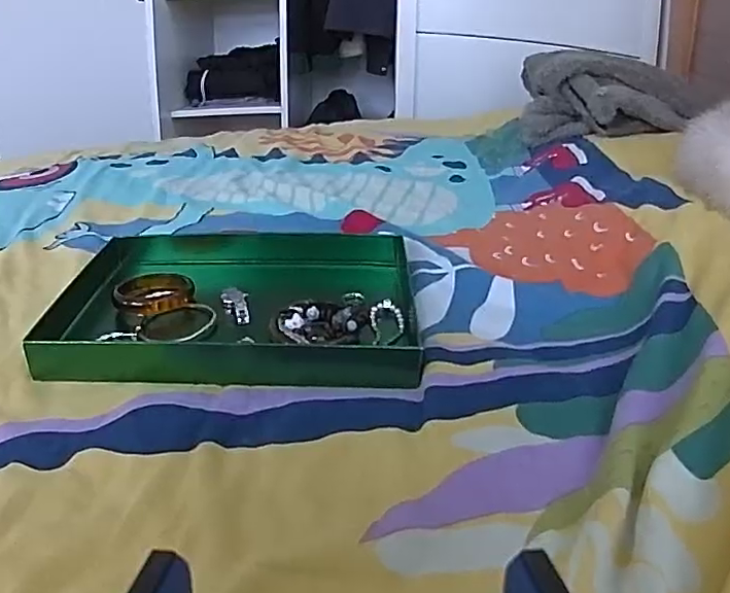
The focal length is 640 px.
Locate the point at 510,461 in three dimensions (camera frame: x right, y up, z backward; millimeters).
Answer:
(87, -97, -360)

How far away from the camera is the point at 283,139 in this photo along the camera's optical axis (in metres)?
1.234

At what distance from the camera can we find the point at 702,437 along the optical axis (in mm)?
317

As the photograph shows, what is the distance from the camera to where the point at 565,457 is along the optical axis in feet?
1.194

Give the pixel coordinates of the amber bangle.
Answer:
[152, 291]

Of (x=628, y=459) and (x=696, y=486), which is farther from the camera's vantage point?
(x=628, y=459)

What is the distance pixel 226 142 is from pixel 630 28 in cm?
116.5

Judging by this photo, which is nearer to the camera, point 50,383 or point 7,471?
point 7,471

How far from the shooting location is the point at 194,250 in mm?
633

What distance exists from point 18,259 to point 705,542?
2.355 ft

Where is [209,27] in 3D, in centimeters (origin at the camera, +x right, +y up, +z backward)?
(-53.9, 97.7, -207.2)

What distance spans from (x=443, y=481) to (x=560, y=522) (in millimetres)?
72

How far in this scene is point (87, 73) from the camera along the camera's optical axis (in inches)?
89.50

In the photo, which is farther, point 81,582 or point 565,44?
point 565,44

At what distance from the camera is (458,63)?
1.658 m

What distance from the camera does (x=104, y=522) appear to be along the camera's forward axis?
318 millimetres

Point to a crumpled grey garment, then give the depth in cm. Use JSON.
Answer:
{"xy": [595, 96], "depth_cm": 89.4}

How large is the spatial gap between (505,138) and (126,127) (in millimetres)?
1772

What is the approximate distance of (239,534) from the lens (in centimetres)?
31.3
